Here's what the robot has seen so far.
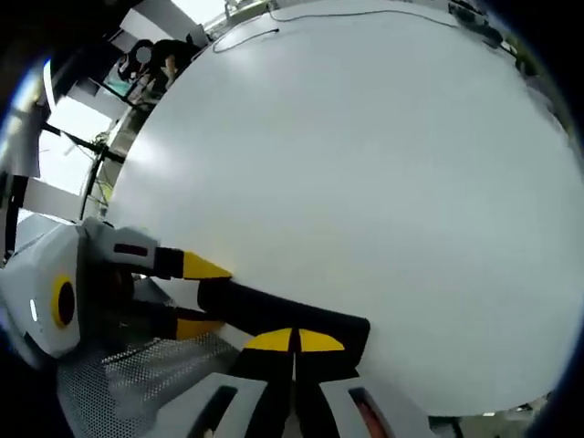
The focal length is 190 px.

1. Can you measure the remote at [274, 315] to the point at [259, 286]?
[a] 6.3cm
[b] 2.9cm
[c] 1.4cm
[b] 2.9cm
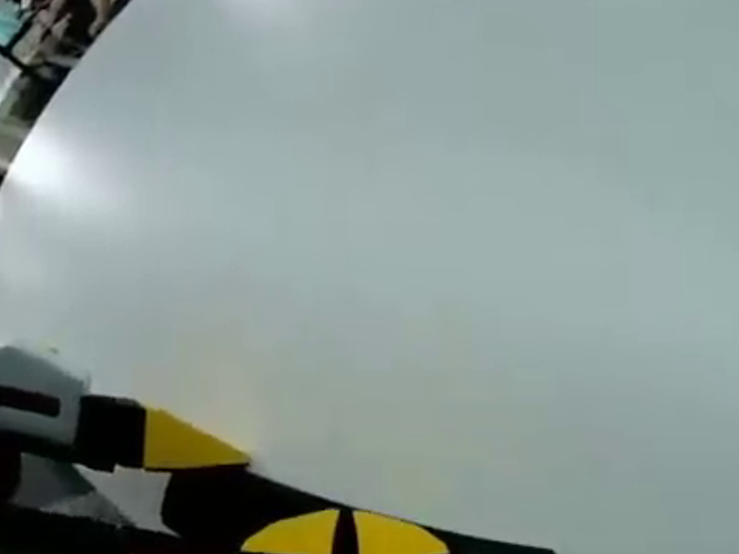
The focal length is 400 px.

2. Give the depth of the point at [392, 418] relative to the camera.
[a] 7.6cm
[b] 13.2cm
[b] 13.2cm
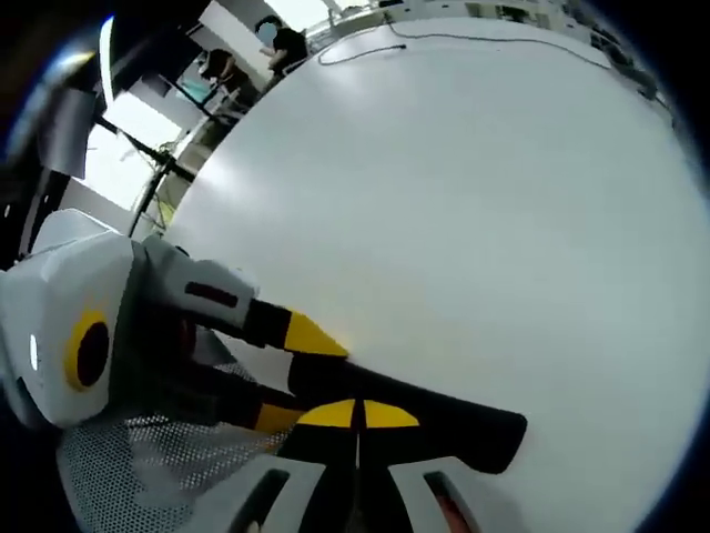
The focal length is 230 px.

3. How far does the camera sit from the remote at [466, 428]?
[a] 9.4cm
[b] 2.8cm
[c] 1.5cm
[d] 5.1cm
[a] 9.4cm
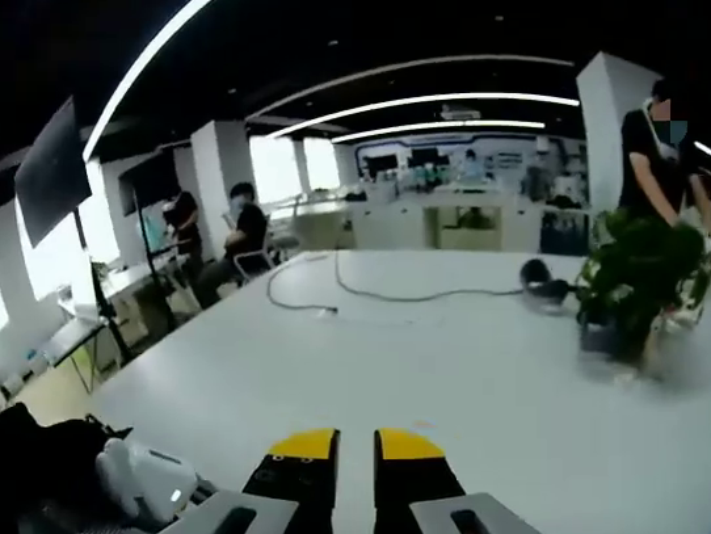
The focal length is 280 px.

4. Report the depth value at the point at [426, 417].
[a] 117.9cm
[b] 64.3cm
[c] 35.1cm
[c] 35.1cm
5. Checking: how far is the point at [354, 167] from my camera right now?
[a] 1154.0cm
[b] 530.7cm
[b] 530.7cm
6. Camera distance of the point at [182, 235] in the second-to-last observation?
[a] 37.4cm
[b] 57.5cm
[a] 37.4cm
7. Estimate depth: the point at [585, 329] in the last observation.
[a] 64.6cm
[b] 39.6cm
[b] 39.6cm
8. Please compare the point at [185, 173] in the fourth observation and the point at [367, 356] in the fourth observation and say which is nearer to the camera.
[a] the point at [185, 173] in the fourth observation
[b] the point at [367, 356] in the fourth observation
[b] the point at [367, 356] in the fourth observation
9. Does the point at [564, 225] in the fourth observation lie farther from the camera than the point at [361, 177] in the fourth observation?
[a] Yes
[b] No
[b] No
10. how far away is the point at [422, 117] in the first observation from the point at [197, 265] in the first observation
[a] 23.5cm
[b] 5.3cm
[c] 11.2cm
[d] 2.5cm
[a] 23.5cm
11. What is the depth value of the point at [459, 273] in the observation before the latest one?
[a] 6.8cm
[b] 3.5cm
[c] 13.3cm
[c] 13.3cm
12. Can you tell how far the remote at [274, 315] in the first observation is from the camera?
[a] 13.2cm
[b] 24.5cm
[a] 13.2cm
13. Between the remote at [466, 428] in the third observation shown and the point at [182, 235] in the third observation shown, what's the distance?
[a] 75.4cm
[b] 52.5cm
[b] 52.5cm
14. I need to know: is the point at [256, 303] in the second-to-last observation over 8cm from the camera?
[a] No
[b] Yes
[b] Yes
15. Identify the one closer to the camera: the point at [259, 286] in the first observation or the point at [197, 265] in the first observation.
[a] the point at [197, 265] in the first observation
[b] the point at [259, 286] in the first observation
[a] the point at [197, 265] in the first observation
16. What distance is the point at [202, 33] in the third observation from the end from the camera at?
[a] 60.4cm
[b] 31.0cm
[b] 31.0cm
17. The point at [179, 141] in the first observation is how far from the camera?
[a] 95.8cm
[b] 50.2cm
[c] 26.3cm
[c] 26.3cm
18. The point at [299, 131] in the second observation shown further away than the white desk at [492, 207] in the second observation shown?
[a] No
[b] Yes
[b] Yes
